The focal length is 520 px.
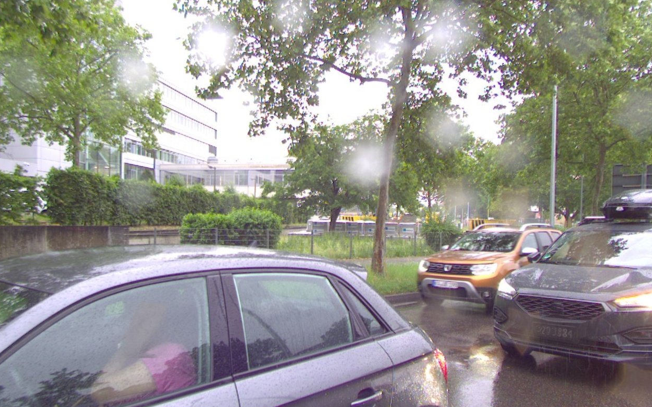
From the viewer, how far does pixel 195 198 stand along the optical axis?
2680cm

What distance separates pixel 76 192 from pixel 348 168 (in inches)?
758

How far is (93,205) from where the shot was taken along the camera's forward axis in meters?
18.0

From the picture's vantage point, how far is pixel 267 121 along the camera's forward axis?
14330mm

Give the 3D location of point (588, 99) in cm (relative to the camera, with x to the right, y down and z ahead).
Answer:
(1093, -418, 2308)

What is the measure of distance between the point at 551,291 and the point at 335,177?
28.7 metres

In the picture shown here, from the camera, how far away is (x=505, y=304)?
6021mm

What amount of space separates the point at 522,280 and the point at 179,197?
21.2 metres

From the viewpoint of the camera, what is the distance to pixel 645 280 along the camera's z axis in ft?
17.9

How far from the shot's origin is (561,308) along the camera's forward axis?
5540 millimetres

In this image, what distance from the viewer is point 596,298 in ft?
17.5

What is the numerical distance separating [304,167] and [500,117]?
41.3 feet

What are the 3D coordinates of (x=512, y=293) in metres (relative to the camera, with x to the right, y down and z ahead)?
(2.07, 0.97, 5.97)

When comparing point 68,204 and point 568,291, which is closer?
point 568,291

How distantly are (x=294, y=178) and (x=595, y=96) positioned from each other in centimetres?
1840

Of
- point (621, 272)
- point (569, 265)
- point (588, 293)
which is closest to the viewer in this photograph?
point (588, 293)

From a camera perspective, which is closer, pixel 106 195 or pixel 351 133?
pixel 106 195

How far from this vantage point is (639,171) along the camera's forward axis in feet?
100

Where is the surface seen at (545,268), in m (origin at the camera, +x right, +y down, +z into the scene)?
(2.52, 0.73, 6.24)

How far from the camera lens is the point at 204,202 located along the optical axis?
27923 millimetres

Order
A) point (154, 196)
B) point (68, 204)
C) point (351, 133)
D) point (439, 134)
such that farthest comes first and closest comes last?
point (351, 133)
point (154, 196)
point (439, 134)
point (68, 204)

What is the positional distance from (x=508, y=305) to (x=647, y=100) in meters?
23.8

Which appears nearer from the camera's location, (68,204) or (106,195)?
(68,204)
